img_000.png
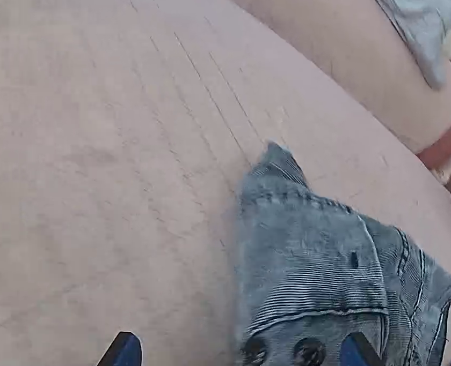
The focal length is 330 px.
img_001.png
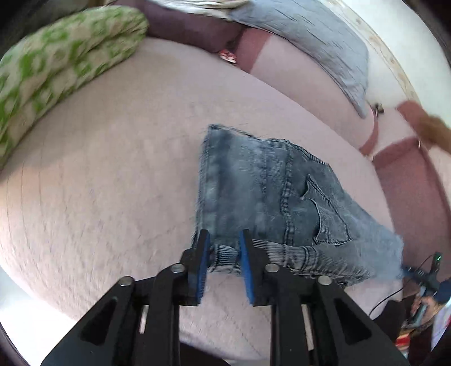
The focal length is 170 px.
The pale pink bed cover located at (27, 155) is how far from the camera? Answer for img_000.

Around 15.6 centimetres.

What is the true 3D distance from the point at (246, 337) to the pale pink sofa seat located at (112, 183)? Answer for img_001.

Roughly 20.8 centimetres in a straight line.

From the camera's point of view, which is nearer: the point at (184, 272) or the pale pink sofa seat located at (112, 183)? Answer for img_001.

The point at (184, 272), by the look of it.

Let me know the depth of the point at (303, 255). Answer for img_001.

Estimated at 13.3 centimetres.

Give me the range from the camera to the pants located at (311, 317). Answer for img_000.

I'd say 15.5 centimetres.

